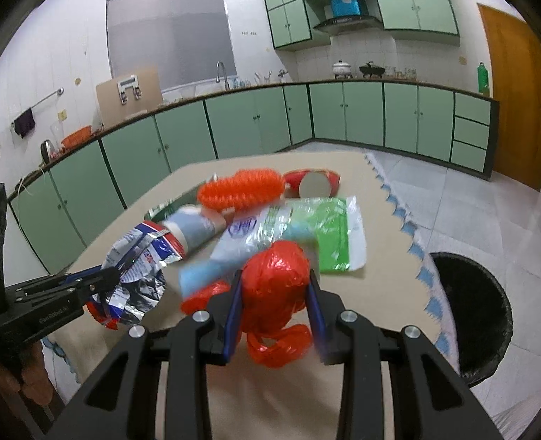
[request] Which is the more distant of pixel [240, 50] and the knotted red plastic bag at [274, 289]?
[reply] Pixel [240, 50].
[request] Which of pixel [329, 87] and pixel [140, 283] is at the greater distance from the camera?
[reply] Pixel [329, 87].
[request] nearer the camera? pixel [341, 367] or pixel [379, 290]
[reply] Pixel [341, 367].
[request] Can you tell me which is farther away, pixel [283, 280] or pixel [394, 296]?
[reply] Pixel [394, 296].
